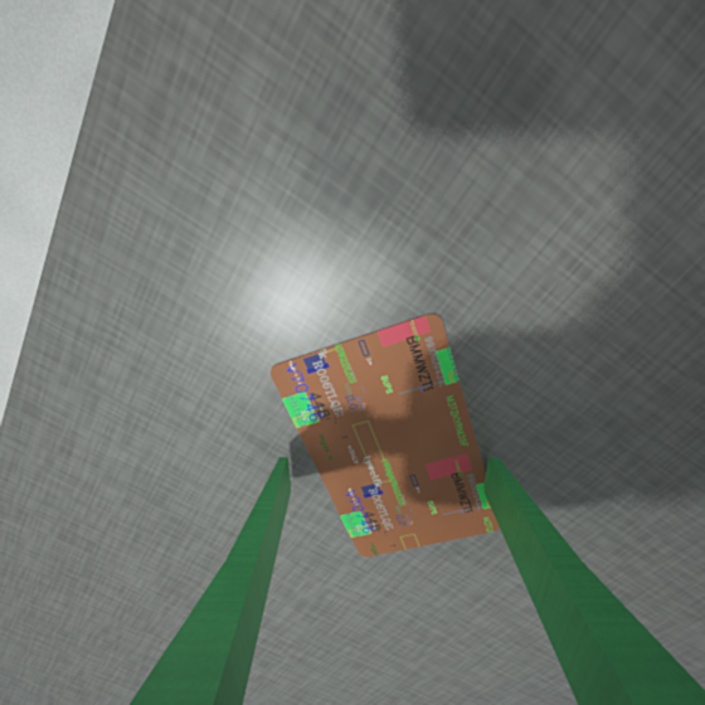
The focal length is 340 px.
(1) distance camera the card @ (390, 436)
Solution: 110 mm.
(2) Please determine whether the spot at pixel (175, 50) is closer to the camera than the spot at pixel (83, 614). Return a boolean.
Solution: True
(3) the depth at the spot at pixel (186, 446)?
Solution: 118 mm.
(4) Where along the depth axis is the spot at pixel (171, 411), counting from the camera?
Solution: 113 mm.
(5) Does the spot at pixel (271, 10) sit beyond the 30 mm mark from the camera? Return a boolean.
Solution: True
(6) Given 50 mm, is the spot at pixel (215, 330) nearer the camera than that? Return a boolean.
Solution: False
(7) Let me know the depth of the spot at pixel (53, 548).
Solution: 142 mm.
